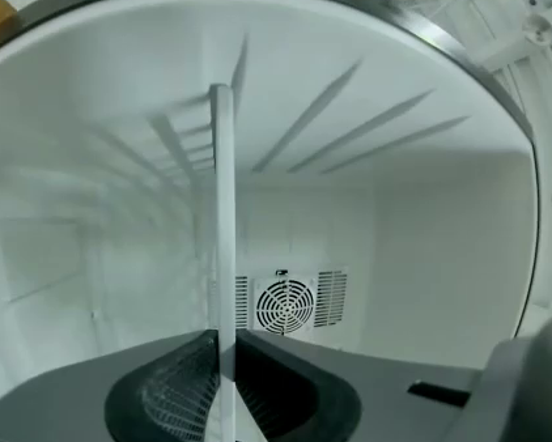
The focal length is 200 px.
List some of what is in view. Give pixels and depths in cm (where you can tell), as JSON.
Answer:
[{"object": "white wire shelf", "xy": [221, 209]}, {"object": "fan grille", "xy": [285, 305], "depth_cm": 26.2}]

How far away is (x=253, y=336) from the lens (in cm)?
8.4

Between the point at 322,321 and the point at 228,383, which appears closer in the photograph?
the point at 228,383

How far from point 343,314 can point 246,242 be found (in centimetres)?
18.8

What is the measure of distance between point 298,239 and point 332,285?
8.7cm

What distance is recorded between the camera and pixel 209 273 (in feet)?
0.77

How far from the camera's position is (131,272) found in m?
0.20

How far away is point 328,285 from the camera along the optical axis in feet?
0.93

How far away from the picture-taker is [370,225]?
0.30m

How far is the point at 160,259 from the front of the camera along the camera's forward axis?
0.22m

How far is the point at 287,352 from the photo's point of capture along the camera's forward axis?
0.239 ft

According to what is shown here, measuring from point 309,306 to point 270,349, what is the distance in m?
0.21

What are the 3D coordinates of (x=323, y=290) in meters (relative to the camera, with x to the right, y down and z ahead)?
(0.071, 0.099, 0.279)

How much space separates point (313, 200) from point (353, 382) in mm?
240

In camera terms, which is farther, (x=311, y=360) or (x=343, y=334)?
(x=343, y=334)

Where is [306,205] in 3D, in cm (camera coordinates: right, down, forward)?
(4.2, -2.1, 27.8)

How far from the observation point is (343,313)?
28.9 centimetres

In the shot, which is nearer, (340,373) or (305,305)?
(340,373)
